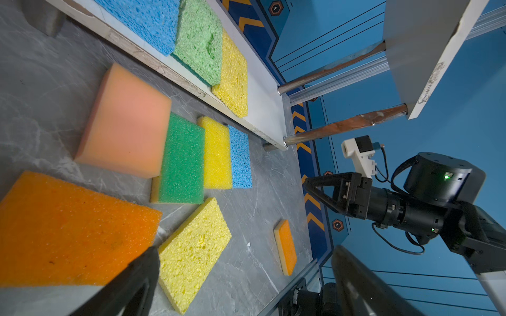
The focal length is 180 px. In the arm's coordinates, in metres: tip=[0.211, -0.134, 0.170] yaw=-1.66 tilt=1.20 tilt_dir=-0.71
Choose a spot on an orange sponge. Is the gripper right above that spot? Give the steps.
Orange sponge: pixel (74, 234)
Going straight down, the gripper lands at: (116, 248)
Gap right in the picture ≈ -0.034 m
Gap up in the picture ≈ 0.011 m
Picture right, in the arm's axes = (cos(yaw), sin(yaw)) = (cos(-1.66), sin(-1.66)) = (-0.089, -0.996)
Picture up, in the arm's axes = (-sin(yaw), cos(yaw)) = (0.996, -0.089)
Move = gap right × picture right + gap up × picture up = -0.034 × (-0.089, -0.996) + 0.011 × (0.996, -0.089) = (0.014, 0.033) m
Target = tip + move = (0.211, -0.134) + (0.014, 0.033) = (0.225, -0.101) m
Length of the move = √(0.014² + 0.033²) = 0.036 m
Lined up (within 0.02 m)? 0.036 ≥ 0.02, so no
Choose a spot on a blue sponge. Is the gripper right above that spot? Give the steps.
Blue sponge: pixel (239, 145)
Going straight down, the gripper lands at: (116, 248)
Gap right in the picture ≈ 0.197 m
Gap up in the picture ≈ 0.179 m
Picture right, in the arm's axes = (cos(yaw), sin(yaw)) = (cos(-1.66), sin(-1.66)) = (-0.089, -0.996)
Picture up, in the arm's axes = (-sin(yaw), cos(yaw)) = (0.996, -0.089)
Move = gap right × picture right + gap up × picture up = 0.197 × (-0.089, -0.996) + 0.179 × (0.996, -0.089) = (0.161, -0.212) m
Target = tip + move = (0.211, -0.134) + (0.161, -0.212) = (0.372, -0.346) m
Length of the move = √(0.161² + (-0.212)²) = 0.266 m
Lined up (within 0.02 m)? 0.266 ≥ 0.02, so no
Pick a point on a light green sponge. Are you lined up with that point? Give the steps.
Light green sponge: pixel (178, 187)
Going straight down, the gripper lands at: (116, 248)
Gap right in the picture ≈ 0.055 m
Gap up in the picture ≈ 0.065 m
Picture right, in the arm's axes = (cos(yaw), sin(yaw)) = (cos(-1.66), sin(-1.66)) = (-0.089, -0.996)
Picture up, in the arm's axes = (-sin(yaw), cos(yaw)) = (0.996, -0.089)
Move = gap right × picture right + gap up × picture up = 0.055 × (-0.089, -0.996) + 0.065 × (0.996, -0.089) = (0.060, -0.061) m
Target = tip + move = (0.211, -0.134) + (0.060, -0.061) = (0.271, -0.195) m
Length of the move = √(0.060² + (-0.061)²) = 0.086 m
Lined up (within 0.02 m)? 0.086 ≥ 0.02, so no
